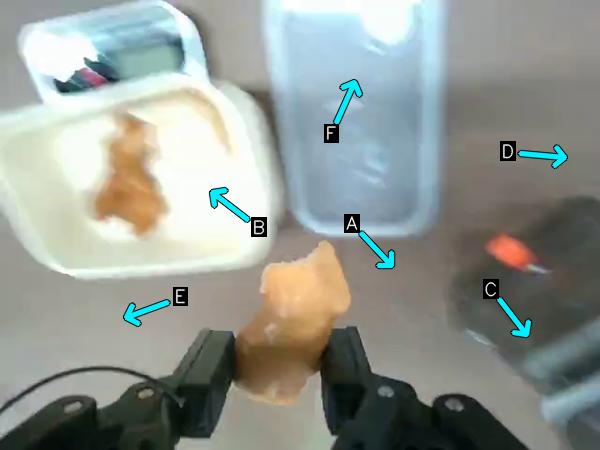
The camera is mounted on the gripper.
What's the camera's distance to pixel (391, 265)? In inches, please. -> Pixel (391, 265) sits about 12.5 inches away.
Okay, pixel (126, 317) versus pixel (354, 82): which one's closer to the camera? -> It looks like pixel (354, 82) is nearer.
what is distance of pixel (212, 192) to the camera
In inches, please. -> Somewhere near 11.1 inches.
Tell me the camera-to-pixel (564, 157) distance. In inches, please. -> About 9.7 inches.
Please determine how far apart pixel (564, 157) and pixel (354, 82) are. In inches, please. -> Best guess: 6.0 inches.
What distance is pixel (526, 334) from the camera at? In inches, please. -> The depth is 12.4 inches.
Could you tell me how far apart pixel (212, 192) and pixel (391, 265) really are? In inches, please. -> ~6.4 inches
